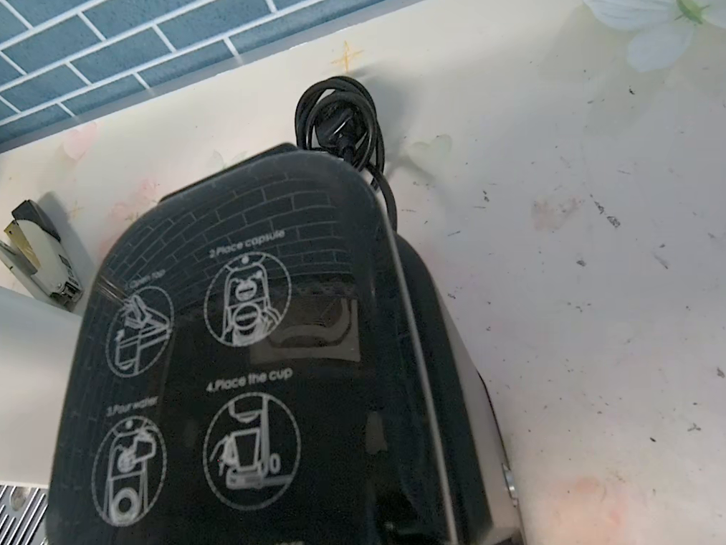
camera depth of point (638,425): 30 centimeters
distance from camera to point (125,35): 51 centimeters
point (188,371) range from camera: 10 centimeters
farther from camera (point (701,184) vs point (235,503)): point (701,184)
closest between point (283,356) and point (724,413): point (283,356)
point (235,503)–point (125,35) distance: 56 centimeters
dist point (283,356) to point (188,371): 2 centimeters
